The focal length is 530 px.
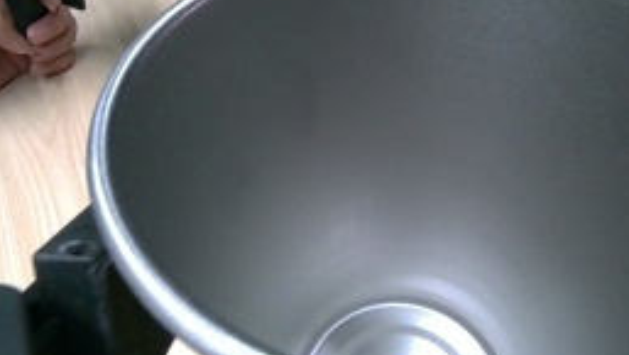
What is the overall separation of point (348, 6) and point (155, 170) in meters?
0.041

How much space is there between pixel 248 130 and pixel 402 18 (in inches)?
1.29

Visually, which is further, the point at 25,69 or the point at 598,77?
the point at 25,69

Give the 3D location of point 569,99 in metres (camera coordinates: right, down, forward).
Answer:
(0.043, -0.013, 0.085)

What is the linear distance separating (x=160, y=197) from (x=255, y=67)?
27 millimetres

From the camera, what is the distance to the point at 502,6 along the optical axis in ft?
0.270

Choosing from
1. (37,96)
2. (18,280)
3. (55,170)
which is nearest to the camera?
(18,280)

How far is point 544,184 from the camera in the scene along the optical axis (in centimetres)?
9.7

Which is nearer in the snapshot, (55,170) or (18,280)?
(18,280)

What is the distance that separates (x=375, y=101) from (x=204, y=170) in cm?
3.6

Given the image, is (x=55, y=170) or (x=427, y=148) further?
(x=55, y=170)

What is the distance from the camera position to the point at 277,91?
0.092m

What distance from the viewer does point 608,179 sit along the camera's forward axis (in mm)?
83

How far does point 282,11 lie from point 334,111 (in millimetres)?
25

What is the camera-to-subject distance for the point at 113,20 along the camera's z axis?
46.2 cm

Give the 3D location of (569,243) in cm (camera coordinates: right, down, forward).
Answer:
(4.7, 1.2, 9.5)

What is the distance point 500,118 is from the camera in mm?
97

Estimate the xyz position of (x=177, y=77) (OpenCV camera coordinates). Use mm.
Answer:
(-19, -14, 74)

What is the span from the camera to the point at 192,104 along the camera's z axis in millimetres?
78

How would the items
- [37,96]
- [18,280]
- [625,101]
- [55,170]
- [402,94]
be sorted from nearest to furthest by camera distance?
[625,101] < [402,94] < [18,280] < [55,170] < [37,96]

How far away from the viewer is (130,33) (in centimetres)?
44.5

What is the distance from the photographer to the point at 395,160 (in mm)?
113
